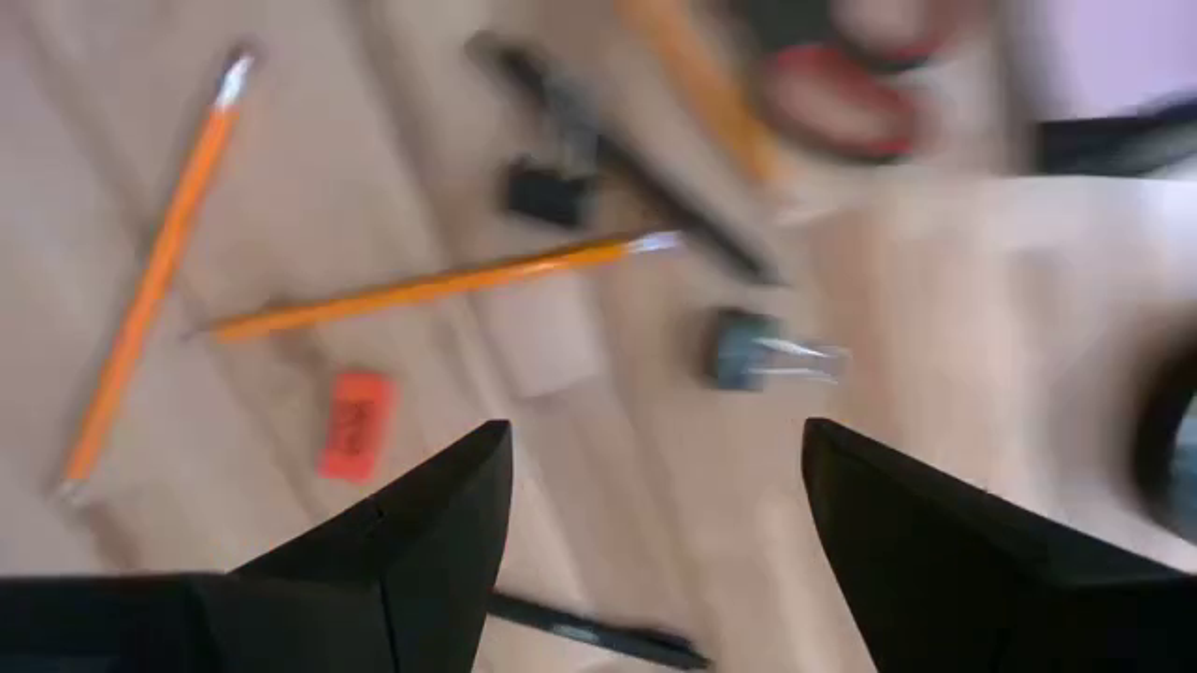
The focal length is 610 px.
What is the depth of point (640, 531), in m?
0.27
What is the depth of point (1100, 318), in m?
0.26
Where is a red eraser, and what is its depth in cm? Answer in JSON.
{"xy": [360, 414], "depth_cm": 23.4}
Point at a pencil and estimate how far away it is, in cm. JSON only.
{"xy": [221, 111], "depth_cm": 19.9}
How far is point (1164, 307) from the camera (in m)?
0.27
